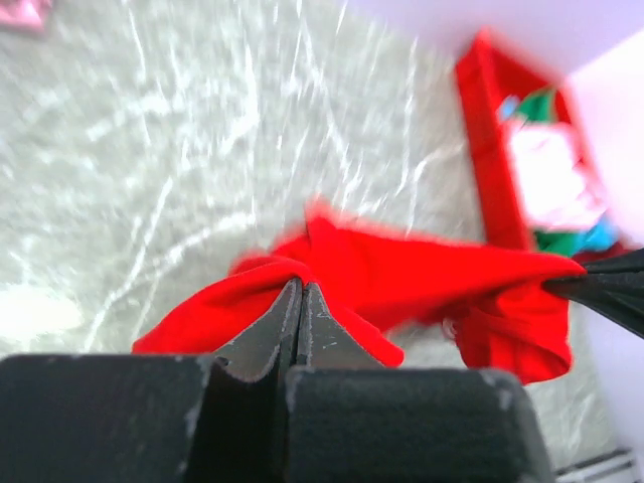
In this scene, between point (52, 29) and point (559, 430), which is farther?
point (559, 430)

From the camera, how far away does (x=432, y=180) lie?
0.598m

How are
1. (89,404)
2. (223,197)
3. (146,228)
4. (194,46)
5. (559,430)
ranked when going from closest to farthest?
(89,404), (146,228), (223,197), (194,46), (559,430)

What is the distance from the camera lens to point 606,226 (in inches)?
27.22

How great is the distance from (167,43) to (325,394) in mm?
488

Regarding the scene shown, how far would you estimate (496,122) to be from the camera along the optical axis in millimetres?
615

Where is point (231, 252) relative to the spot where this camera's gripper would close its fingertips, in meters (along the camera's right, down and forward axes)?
(-0.082, -0.010, 0.243)

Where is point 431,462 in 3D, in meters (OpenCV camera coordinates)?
(0.008, 0.016, 0.028)

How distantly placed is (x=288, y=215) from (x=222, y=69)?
0.188 metres

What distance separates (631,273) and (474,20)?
23.04 inches

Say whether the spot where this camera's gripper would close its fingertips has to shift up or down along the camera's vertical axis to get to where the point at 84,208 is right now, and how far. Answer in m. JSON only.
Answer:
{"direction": "up", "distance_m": 0.048}

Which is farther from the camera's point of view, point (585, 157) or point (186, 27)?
point (585, 157)

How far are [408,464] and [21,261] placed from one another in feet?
1.176

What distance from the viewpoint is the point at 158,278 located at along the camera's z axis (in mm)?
348

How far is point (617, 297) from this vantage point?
259 millimetres

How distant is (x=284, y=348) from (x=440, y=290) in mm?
226

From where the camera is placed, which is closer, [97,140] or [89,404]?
[89,404]

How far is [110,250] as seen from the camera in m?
0.334

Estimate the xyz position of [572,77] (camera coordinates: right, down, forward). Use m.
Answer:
(0.523, -0.345, 0.809)

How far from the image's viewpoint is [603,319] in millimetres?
709

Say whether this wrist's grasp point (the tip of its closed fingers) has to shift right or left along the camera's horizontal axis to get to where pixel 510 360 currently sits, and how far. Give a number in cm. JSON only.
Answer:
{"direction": "right", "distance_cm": 15.2}

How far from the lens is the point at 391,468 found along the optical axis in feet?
0.093

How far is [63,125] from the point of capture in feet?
1.131

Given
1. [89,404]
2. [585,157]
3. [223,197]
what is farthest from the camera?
[585,157]

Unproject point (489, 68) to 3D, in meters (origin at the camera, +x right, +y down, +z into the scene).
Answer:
(0.280, -0.290, 0.646)

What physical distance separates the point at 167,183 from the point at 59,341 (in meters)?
0.164

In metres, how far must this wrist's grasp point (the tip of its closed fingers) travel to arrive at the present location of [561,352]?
0.225
